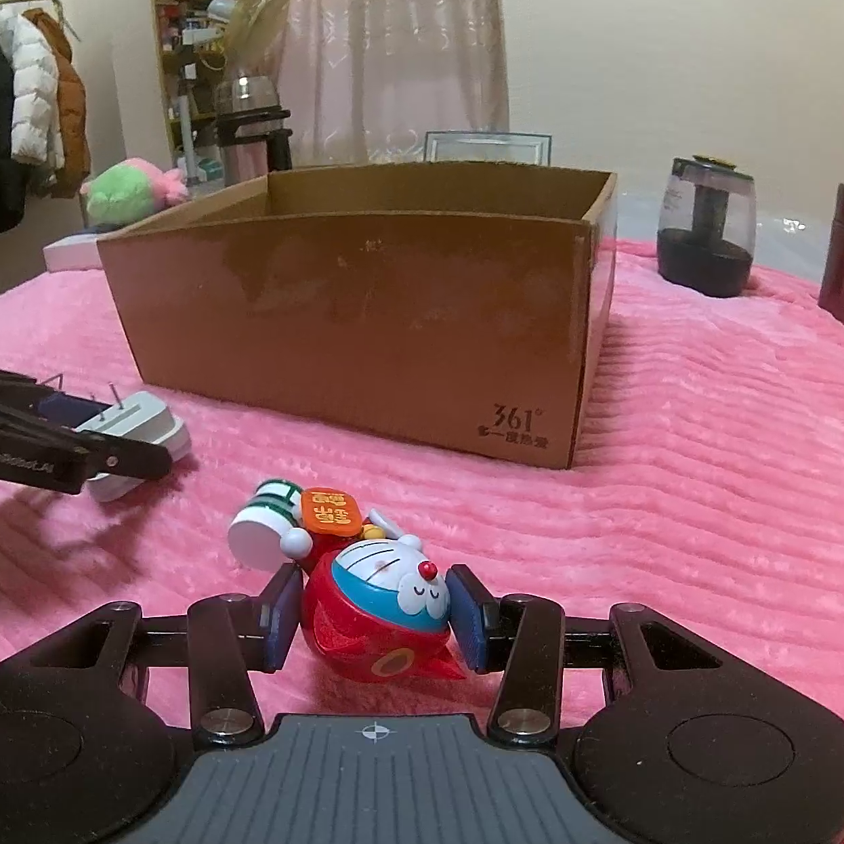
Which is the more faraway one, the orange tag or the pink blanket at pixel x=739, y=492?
I'd go with the pink blanket.
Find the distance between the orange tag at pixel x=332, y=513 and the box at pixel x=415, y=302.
About 4.7 inches, straight-line.
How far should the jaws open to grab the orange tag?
I'd say 0.7 inches.
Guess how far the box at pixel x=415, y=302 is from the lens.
Its depth is about 8.8 inches.
